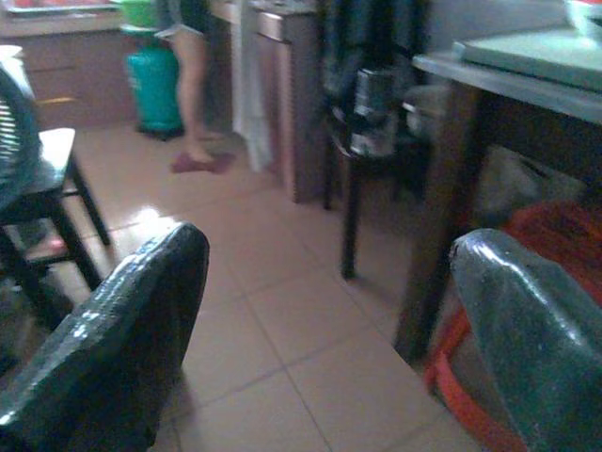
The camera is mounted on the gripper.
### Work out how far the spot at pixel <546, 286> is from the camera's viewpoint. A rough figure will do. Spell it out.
seven centimetres

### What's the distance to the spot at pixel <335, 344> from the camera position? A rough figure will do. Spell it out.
ninety-four centimetres

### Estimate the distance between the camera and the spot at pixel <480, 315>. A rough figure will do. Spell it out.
nine centimetres

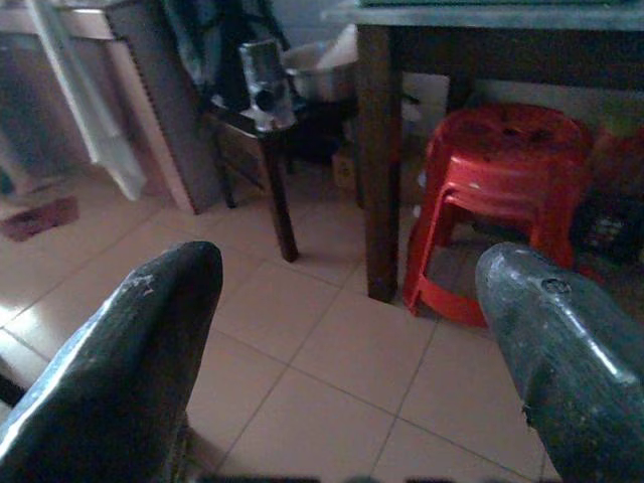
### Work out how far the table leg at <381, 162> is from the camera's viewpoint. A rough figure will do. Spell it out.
eighty centimetres

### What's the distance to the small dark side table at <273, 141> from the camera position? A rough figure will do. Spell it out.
ninety-six centimetres

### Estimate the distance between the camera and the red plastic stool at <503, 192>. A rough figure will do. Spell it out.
seventy-one centimetres

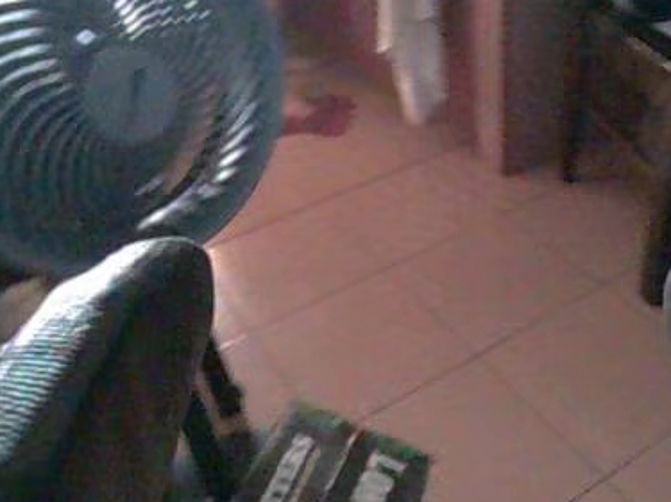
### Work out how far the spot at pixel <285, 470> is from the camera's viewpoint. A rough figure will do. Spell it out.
eighty-one centimetres

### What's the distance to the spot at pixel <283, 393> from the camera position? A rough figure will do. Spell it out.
one hundred seven centimetres

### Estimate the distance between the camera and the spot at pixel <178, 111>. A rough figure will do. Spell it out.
forty-eight centimetres

